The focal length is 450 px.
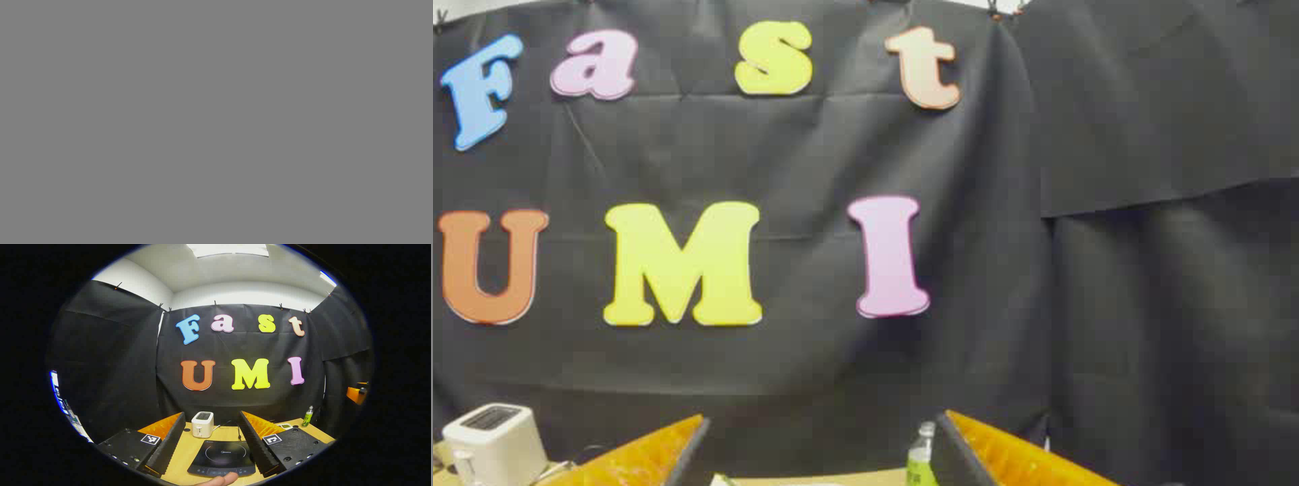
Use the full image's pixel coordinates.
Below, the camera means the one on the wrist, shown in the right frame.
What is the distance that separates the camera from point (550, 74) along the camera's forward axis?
84.5 centimetres

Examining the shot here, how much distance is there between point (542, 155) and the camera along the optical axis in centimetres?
82.8

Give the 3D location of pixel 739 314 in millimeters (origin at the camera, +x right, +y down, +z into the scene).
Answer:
(-282, 183, 940)

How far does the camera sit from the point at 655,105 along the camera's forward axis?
96.2cm

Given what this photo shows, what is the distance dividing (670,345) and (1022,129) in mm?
1102

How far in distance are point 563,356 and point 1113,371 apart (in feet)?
4.052

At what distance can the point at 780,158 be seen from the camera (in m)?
1.020

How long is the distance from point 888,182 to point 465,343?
112.3cm

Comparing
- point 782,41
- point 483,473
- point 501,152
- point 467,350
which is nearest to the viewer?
point 483,473

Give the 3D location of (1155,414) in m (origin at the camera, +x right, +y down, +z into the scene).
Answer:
(0.614, 0.390, 0.694)

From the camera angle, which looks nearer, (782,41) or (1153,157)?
(1153,157)

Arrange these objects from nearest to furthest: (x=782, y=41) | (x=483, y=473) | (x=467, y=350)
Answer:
(x=483, y=473) → (x=467, y=350) → (x=782, y=41)

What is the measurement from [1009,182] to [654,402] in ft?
3.511

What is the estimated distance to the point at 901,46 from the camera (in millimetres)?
1124

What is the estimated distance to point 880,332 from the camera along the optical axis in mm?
992

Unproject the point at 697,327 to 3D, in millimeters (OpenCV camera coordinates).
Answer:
(-376, 214, 913)

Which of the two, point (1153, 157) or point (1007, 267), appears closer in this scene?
point (1153, 157)

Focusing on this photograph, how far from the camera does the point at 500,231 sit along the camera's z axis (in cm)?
75.5

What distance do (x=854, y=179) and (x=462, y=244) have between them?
989mm

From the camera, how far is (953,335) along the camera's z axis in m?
1.023

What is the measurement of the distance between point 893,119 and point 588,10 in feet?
3.155

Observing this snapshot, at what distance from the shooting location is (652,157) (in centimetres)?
94.0

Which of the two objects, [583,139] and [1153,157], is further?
[583,139]
